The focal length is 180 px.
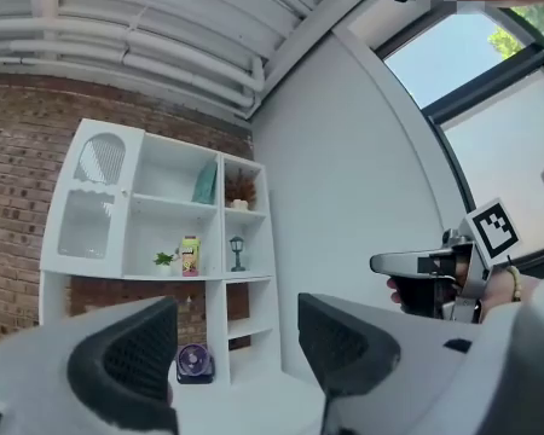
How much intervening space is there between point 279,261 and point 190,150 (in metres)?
0.875

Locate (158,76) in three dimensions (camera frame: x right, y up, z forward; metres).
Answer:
(-0.772, 1.015, 0.931)

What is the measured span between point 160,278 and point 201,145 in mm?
1030

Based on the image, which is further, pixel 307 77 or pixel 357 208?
pixel 307 77

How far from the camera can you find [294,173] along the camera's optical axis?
119.9 centimetres

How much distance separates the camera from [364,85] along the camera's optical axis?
83.2 centimetres

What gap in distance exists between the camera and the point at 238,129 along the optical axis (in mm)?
1574

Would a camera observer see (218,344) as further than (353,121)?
No

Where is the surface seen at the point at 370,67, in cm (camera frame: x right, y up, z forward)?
(56.9, 79.8, 77.5)

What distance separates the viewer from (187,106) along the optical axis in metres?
1.268

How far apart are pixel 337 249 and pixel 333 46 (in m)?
1.358

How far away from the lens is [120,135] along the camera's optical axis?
0.584m

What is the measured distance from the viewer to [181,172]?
1.000 m

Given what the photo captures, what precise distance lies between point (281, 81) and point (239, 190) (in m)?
1.159

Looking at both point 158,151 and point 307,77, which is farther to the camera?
point 307,77

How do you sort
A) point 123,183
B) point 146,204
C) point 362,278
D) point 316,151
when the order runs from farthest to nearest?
point 316,151
point 362,278
point 146,204
point 123,183

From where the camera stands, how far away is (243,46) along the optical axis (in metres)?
1.162

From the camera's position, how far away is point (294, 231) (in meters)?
1.144

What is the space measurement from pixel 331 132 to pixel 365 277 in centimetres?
79.0

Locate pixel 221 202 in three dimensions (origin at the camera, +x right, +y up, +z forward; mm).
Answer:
(-242, 73, 858)

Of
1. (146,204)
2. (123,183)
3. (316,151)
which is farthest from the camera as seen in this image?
(316,151)

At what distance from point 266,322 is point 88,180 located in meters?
1.058

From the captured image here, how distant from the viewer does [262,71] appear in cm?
125.4
